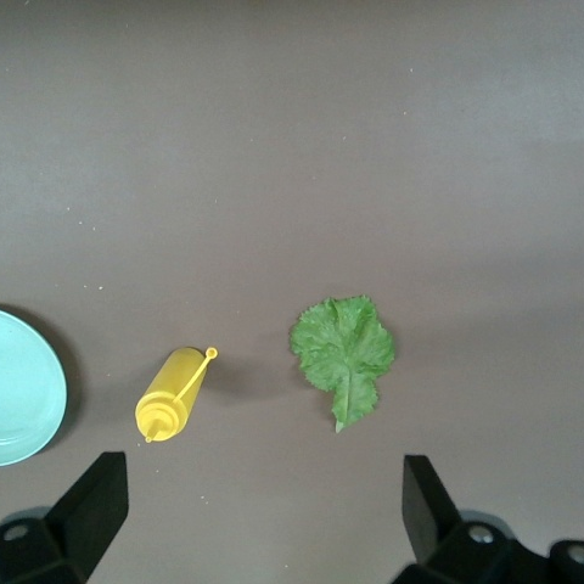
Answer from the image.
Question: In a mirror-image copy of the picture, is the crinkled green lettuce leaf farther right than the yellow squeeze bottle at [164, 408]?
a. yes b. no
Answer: b

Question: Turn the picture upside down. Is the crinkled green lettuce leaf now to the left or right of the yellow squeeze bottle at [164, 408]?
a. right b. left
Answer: b

